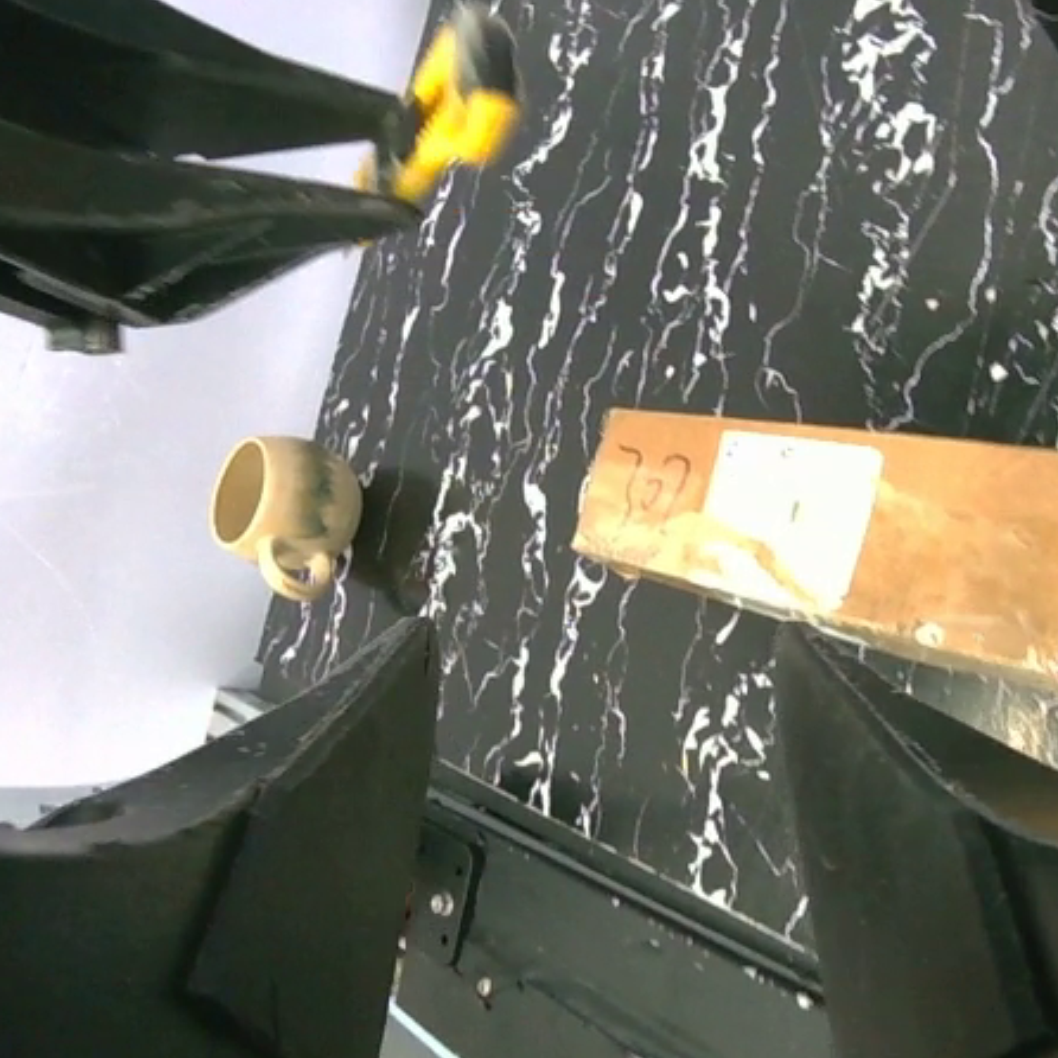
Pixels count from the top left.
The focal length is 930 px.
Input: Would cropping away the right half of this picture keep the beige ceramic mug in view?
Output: Yes
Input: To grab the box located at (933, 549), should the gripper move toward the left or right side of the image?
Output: Right
